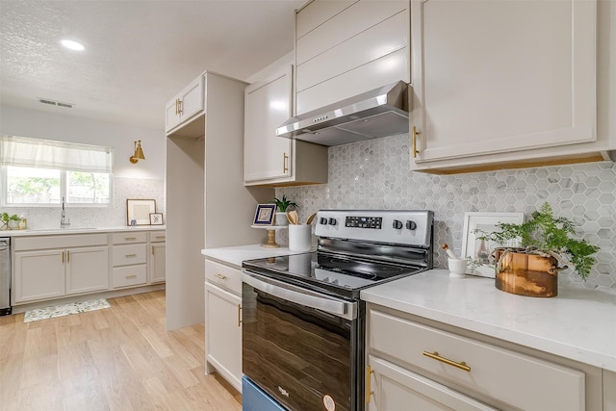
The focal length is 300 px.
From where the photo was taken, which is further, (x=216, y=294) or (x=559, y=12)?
(x=216, y=294)

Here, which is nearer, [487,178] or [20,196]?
[487,178]

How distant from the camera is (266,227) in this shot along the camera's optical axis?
226cm

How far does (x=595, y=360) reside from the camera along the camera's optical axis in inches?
25.1

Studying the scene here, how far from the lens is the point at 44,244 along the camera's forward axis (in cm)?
347

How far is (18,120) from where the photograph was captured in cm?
388

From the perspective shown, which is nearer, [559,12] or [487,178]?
[559,12]

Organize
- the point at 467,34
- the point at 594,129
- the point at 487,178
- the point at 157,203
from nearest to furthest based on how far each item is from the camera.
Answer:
the point at 594,129 → the point at 467,34 → the point at 487,178 → the point at 157,203

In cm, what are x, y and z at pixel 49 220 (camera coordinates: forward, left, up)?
(409, 353, -21)

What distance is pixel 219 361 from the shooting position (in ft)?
6.58

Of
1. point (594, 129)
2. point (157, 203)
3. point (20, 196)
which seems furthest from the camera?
point (157, 203)

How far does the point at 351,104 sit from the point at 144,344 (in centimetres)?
268

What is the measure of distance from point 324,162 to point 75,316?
3334 millimetres

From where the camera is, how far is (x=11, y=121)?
383 cm

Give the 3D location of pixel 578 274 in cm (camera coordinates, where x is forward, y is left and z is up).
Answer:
(110, -100, -25)

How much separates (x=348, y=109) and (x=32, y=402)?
256 centimetres

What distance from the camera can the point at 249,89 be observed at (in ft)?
7.69

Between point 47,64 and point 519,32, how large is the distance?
3575 millimetres

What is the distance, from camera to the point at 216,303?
2.04 metres

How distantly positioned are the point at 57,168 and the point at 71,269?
149 centimetres

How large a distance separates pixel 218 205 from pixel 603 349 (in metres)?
2.14

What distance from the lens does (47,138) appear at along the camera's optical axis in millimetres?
4082

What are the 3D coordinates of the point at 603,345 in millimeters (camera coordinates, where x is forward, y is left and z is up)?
(666, -655, -310)
